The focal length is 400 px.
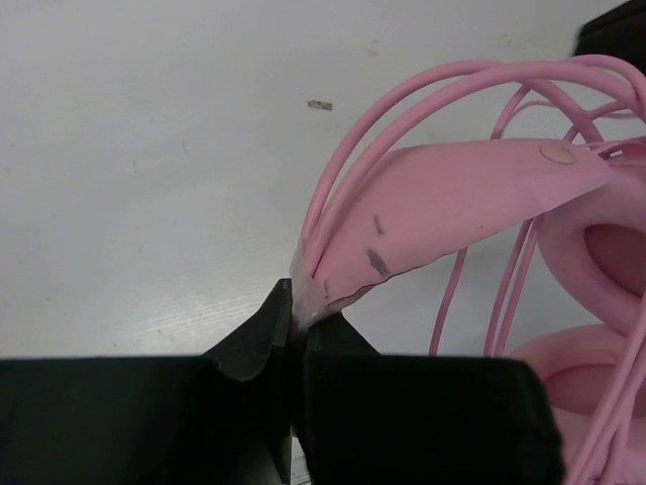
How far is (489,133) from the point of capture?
19.22 inches

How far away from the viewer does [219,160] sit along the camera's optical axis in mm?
479

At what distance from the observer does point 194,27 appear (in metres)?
0.510

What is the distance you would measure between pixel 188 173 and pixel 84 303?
0.191 metres

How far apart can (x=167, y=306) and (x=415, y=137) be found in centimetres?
35.6

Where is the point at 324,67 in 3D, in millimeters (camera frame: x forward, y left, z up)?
(502, -2, 227)

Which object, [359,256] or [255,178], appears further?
[255,178]

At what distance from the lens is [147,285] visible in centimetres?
45.3

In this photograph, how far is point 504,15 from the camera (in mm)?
516

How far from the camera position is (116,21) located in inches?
20.09

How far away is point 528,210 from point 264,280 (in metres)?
0.371

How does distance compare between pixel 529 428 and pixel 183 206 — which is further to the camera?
pixel 183 206

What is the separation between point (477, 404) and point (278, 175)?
460 mm

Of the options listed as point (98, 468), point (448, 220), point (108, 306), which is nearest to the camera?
point (98, 468)

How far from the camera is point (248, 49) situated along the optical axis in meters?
0.506

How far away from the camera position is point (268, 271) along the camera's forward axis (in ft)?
1.499

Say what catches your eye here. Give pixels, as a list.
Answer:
- earcup (597, 253)
- band (454, 202)

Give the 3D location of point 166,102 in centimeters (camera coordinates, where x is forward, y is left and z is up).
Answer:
(49.2, 19.6, 17.9)
